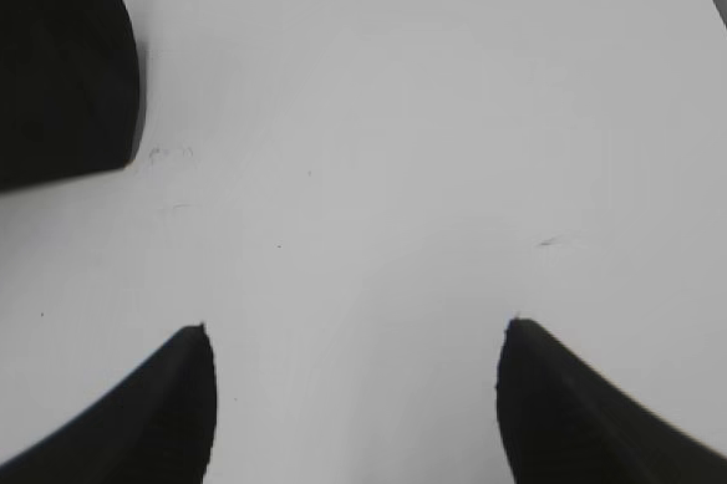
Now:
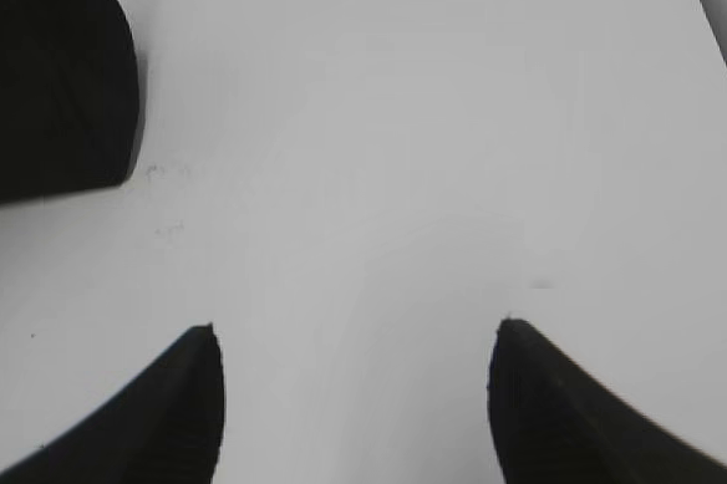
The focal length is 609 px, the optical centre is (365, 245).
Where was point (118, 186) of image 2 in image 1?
[122, 169]
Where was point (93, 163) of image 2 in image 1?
[96, 146]
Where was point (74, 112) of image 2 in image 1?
[75, 93]
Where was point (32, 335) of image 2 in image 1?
[39, 314]
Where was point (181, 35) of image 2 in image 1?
[180, 24]
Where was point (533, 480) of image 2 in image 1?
on the gripper
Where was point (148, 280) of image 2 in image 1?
[153, 259]
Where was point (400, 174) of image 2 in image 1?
[401, 150]
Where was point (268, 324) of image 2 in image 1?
[273, 298]
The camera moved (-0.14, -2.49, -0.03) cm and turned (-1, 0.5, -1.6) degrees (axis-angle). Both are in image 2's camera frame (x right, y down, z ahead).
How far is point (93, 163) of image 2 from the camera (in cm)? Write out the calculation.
Match in image 1: (96, 146)
Lens distortion: small
Without the rotation = (96, 146) rotated by (1, -0.5, 1.6) degrees = (92, 127)
Disparity in y = 127 − 163 = -36 px
Pixels from centre = 127 − 245 = -118 px
Depth = (focal length × move down − pixels from centre × move ahead) / disparity = (609 × (-2.49) − (-118) × (-0.03)) / (-36) = (-1516.41 − 3.54) / (-36) = -1519.95 / (-36) = 42.2 cm
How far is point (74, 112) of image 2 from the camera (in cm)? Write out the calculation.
Match in image 1: (75, 93)
Lens distortion: small
Without the rotation = (75, 93) rotated by (1, -0.5, 1.6) degrees = (72, 73)
Disparity in y = 73 − 112 = -39 px
Pixels from centre = 73 − 245 = -172 px
Depth = (focal length × move down − pixels from centre × move ahead) / disparity = (609 × (-2.49) − (-172) × (-0.03)) / (-39) = (-1516.41 − 5.16) / (-39) = -1521.57 / (-39) = 39.0 cm
